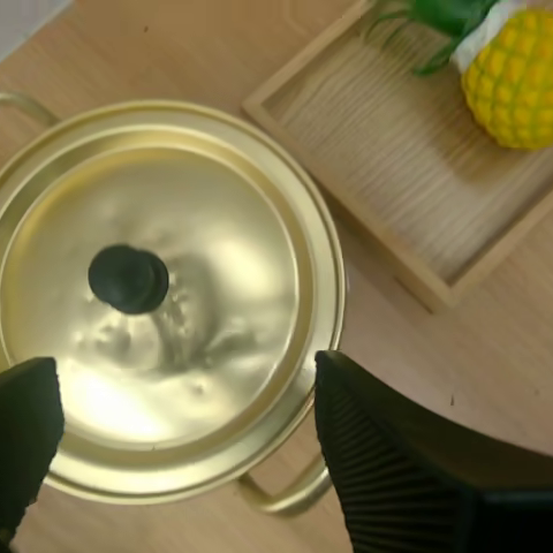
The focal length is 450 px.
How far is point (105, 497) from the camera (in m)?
0.18
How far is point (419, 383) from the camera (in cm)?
24.6
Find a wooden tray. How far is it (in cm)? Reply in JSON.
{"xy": [388, 138], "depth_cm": 26.0}
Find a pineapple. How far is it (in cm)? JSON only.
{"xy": [527, 62], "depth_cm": 20.7}
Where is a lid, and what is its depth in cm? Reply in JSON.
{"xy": [171, 267], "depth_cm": 18.9}
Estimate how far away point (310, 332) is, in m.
0.18
